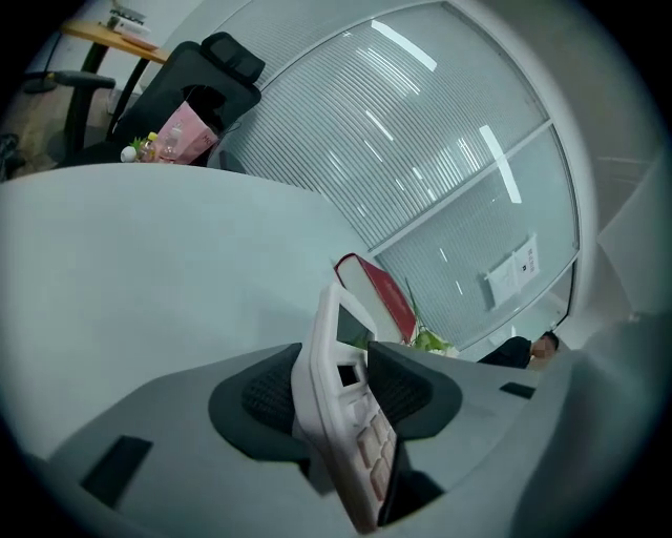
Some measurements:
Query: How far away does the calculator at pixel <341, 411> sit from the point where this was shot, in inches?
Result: 2.4 in.
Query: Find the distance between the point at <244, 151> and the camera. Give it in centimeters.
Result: 72.5 cm.
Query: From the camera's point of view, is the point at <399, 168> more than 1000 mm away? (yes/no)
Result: No.
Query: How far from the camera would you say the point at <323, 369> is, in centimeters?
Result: 6.8 cm.
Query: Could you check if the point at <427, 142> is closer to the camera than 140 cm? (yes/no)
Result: Yes.
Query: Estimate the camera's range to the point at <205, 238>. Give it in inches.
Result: 4.5 in.
